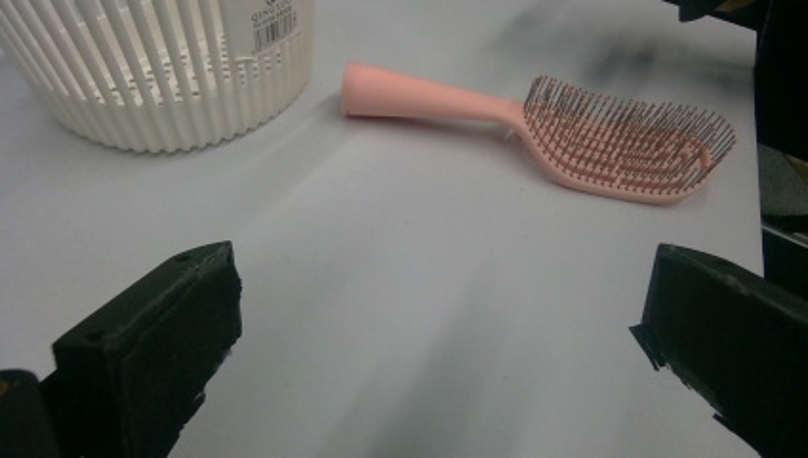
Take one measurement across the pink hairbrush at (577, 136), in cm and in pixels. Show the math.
True size ≈ 22.7 cm
Edge pixels: (341, 87), (716, 165)
Size in the image = √((716 - 341)² + (165 - 87)²) = 383 px
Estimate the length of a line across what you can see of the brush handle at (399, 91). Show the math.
True size ≈ 8.8 cm
Edge pixels: (342, 89), (492, 96)
Size in the image = √((492 - 342)² + (96 - 89)²) = 150 px
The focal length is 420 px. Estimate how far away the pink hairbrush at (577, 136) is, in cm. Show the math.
Distance = focal length × true size / size in the image = 420 × 22.7 / 383 = 24.9 cm
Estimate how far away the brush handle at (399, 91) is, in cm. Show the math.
Distance = focal length × true size / size in the image = 420 × 8.8 / 150 = 24.6 cm
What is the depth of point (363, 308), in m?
0.173
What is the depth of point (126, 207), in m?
0.190
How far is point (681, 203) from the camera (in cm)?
24.7
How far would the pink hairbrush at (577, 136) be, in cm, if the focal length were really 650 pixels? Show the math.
Distance = focal length × true size / size in the image = 650 × 22.7 / 383 = 38.5 cm
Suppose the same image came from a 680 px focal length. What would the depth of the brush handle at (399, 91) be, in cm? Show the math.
Distance = focal length × true size / size in the image = 680 × 8.8 / 150 = 39.9 cm
